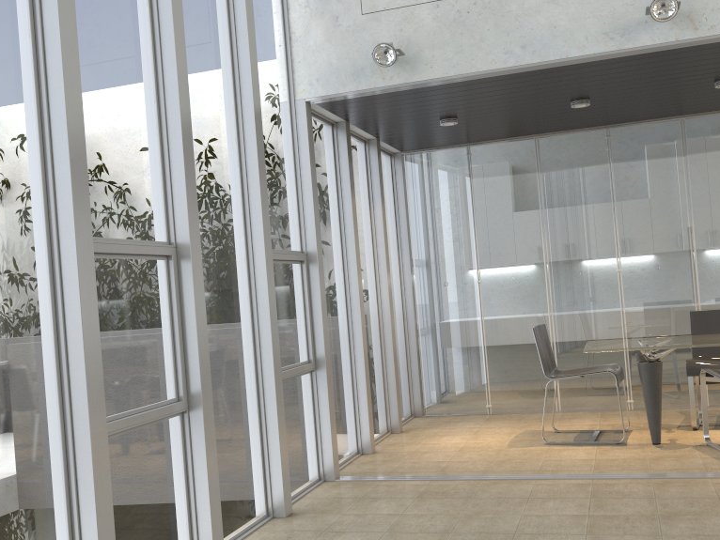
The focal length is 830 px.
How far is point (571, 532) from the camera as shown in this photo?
424cm

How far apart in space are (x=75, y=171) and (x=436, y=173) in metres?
5.51

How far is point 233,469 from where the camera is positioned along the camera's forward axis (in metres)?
4.60

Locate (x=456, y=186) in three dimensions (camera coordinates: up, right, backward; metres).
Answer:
(0.83, 0.96, -8.34)

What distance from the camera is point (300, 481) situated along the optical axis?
5.51 m

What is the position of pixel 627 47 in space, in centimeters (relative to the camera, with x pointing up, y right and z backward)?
(139, 167, -526)

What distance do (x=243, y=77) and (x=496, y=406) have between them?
4.54 meters

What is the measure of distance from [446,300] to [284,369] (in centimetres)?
330

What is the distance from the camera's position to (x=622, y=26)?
5268mm

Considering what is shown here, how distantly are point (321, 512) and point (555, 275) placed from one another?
13.1 feet

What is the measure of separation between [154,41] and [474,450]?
3.98 meters

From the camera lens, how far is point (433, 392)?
8.44 meters

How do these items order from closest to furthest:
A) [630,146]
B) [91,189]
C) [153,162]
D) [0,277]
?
[0,277], [91,189], [153,162], [630,146]

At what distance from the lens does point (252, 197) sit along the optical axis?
16.4ft

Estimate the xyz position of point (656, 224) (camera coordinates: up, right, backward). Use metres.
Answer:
(0.42, 2.77, -7.80)

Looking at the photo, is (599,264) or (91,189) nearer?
(91,189)

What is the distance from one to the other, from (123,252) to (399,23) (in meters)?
2.88

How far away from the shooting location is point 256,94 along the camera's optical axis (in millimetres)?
5066

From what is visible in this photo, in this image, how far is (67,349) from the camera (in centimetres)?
325

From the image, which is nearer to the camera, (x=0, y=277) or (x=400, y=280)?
(x=0, y=277)

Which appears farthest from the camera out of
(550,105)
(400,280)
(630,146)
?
(400,280)

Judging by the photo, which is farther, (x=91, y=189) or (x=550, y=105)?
(x=550, y=105)

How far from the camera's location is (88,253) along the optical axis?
130 inches
